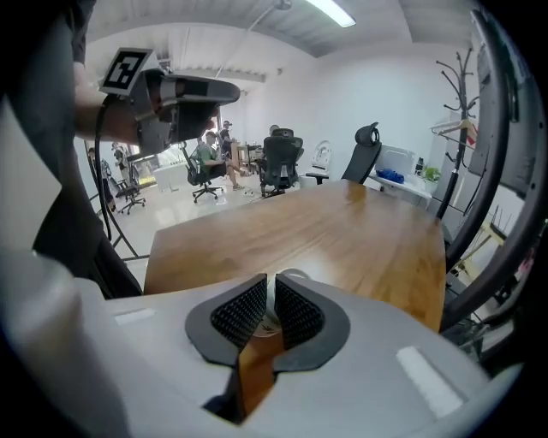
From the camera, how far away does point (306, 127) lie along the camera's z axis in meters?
2.219

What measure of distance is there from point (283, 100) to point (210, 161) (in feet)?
7.325

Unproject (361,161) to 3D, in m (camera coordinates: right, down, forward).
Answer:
(0.640, -0.398, 0.794)

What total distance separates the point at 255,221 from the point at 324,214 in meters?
0.217

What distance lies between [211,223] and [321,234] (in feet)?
1.013

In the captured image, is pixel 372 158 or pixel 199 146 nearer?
pixel 372 158

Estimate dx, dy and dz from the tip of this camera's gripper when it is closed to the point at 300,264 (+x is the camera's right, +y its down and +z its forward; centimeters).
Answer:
(5.8, 4.1, 12.7)

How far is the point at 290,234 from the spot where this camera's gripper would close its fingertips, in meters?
0.211

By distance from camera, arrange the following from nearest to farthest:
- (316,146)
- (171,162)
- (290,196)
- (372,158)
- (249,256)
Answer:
(249,256)
(290,196)
(372,158)
(316,146)
(171,162)

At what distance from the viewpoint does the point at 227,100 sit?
0.442 ft

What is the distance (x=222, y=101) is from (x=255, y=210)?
12.40 inches

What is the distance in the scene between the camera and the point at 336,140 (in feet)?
6.100

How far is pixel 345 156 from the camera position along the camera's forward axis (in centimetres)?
184.3

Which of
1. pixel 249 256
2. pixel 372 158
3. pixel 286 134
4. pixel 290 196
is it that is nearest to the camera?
pixel 249 256

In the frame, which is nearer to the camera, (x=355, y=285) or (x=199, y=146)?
(x=355, y=285)

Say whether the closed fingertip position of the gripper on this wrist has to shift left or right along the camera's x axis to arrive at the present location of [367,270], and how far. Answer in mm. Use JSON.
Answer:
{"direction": "right", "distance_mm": 188}

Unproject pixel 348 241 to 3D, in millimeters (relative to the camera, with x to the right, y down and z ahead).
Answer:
(177, 63, 281)

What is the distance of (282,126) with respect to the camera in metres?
2.639

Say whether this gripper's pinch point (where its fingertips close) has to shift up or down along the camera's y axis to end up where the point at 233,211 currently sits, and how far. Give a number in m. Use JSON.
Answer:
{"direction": "up", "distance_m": 0.066}

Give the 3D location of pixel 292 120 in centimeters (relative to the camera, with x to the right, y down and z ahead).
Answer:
(39.4, -207.3, 240.4)

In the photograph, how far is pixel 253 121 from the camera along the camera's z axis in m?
3.482

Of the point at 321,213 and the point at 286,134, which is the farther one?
the point at 286,134

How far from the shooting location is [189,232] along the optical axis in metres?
0.319

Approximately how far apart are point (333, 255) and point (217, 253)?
248 mm

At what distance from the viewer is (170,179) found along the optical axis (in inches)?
116.34

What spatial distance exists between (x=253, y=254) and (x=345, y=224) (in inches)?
10.47

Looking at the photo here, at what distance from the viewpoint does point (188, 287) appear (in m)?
0.186
